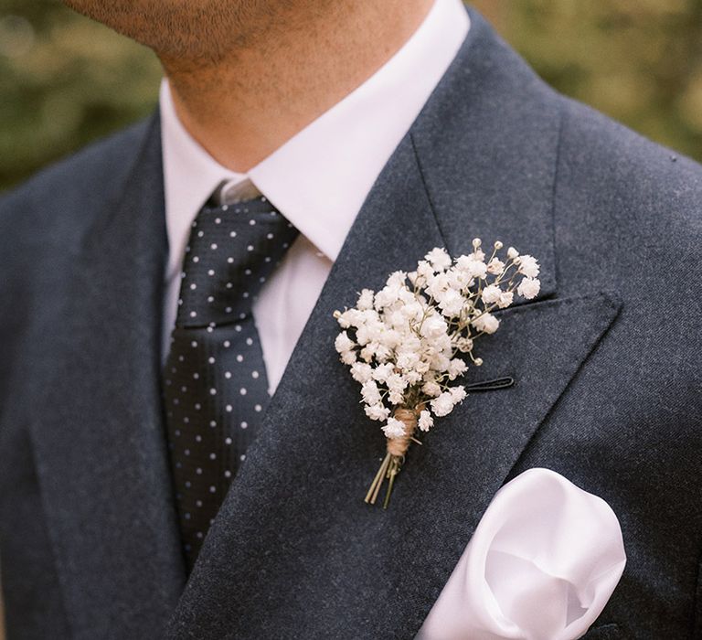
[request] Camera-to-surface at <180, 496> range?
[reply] 0.526 metres
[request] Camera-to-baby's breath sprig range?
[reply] 0.454 metres
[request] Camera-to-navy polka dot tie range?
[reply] 0.511 metres
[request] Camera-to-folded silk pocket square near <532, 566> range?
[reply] 0.453 metres
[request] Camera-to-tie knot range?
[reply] 0.514 metres
